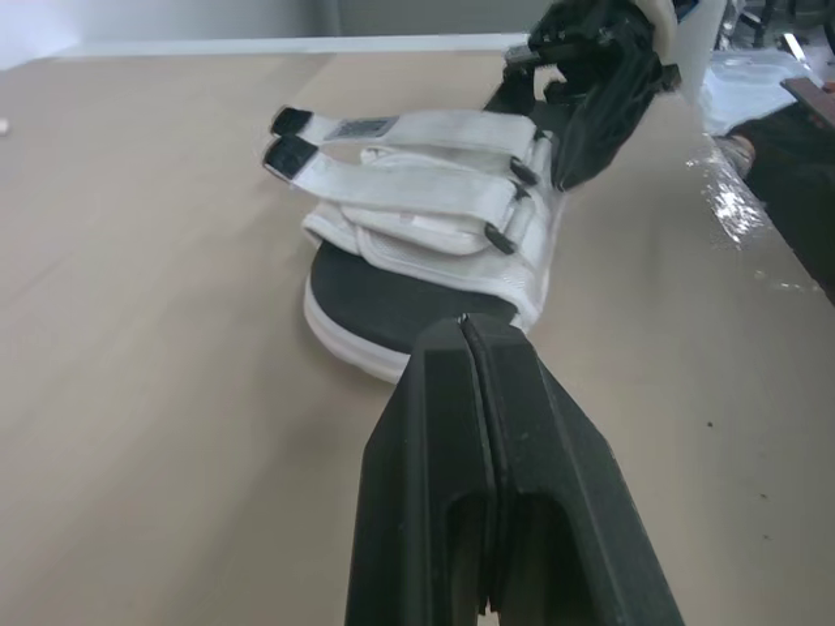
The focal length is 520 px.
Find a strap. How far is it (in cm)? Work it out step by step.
Location: (497, 133)
Edge pixels: (275, 119), (534, 137)
Size in the image = √((534 - 275)² + (137 - 119)²) = 260 px
Real size ≈ 11.5 cm
Depth = focal length × real size / size in the image = 520 × 11.5 / 260 = 23.0 cm
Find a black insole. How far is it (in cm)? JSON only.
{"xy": [384, 307], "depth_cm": 19.1}
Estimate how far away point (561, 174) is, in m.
0.225
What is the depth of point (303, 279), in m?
0.244
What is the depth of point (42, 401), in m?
0.190
